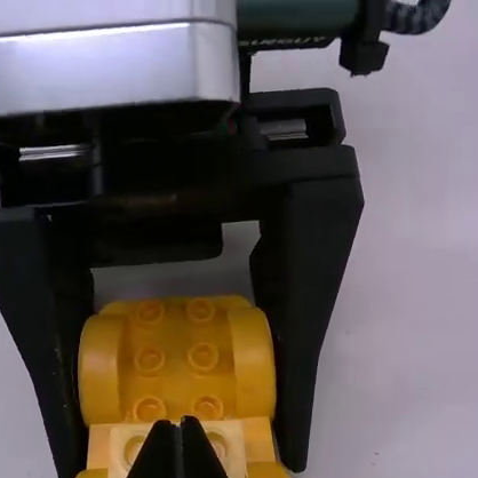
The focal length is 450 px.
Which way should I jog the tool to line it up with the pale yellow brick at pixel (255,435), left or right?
Right, that's it.

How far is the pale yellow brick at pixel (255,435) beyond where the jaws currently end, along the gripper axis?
Something like 18 millimetres.

